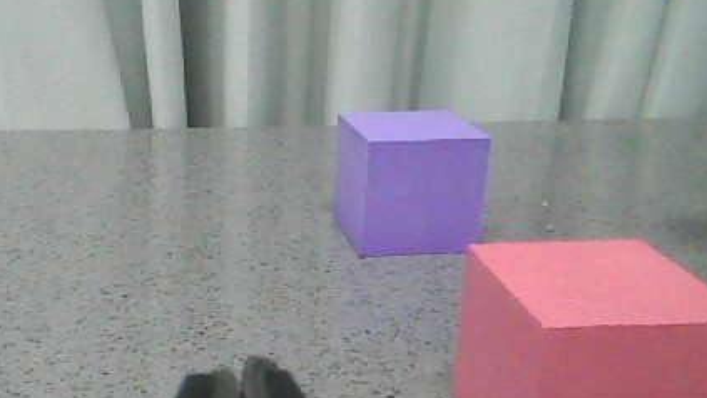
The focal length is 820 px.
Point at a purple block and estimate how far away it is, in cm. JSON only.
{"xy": [410, 179], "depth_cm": 39.6}
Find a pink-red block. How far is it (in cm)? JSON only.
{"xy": [594, 375], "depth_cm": 22.3}
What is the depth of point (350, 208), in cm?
42.7
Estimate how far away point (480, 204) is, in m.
0.41
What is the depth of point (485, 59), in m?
0.67
